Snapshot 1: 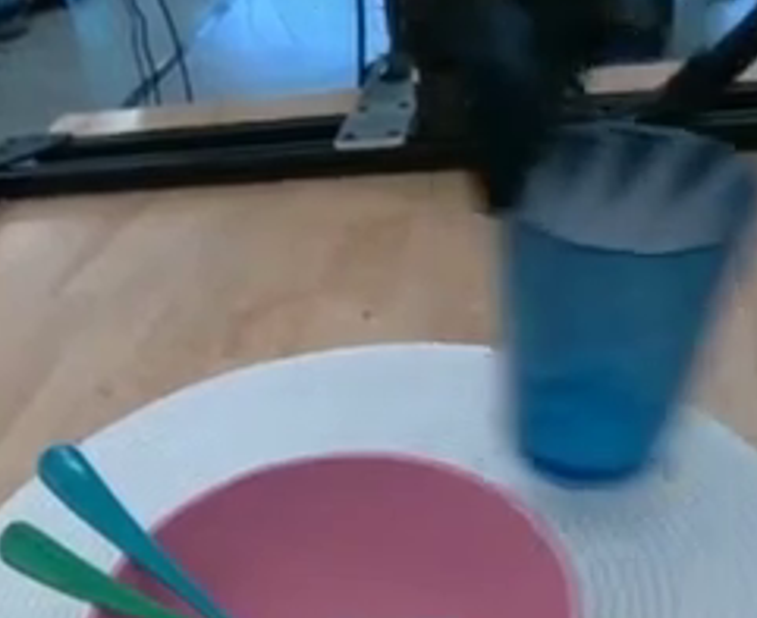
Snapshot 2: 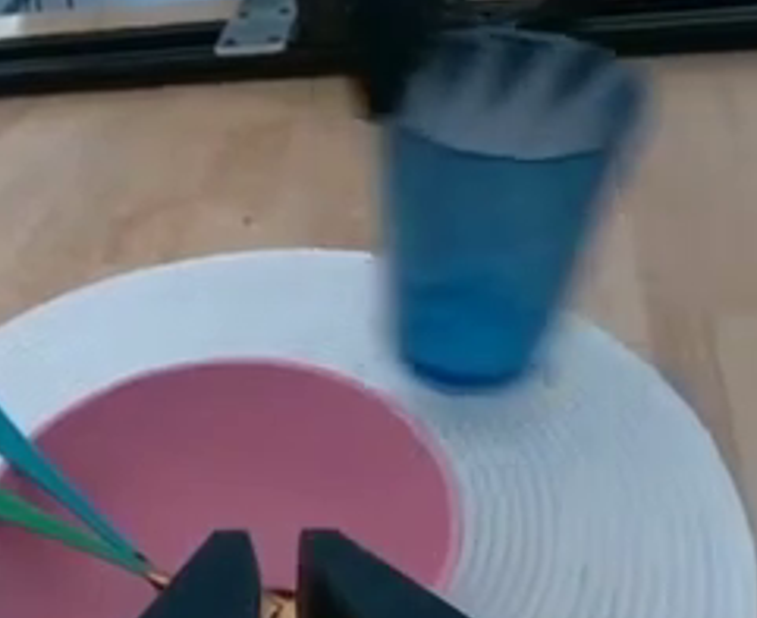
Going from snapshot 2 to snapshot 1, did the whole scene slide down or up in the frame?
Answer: down
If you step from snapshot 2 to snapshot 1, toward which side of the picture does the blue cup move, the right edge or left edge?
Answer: right edge
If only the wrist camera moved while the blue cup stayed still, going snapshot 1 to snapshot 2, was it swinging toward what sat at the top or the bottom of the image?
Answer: the bottom
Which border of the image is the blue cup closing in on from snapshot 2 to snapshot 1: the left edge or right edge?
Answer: right edge
